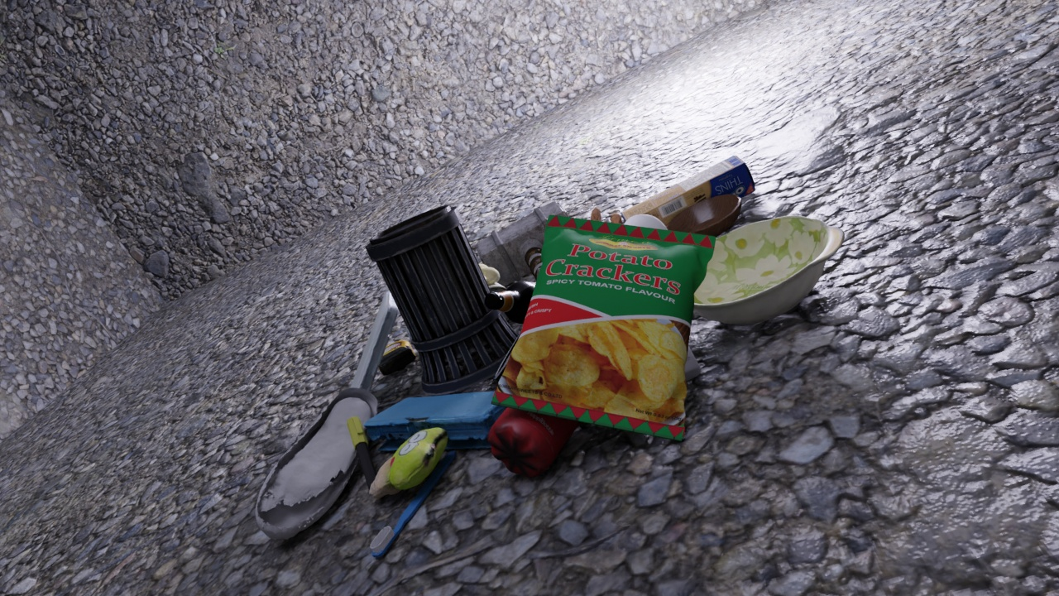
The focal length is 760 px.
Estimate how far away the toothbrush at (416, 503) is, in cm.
87.1
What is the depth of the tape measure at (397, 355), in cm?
127.4
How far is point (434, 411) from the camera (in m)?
0.959
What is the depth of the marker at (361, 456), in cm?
98.5
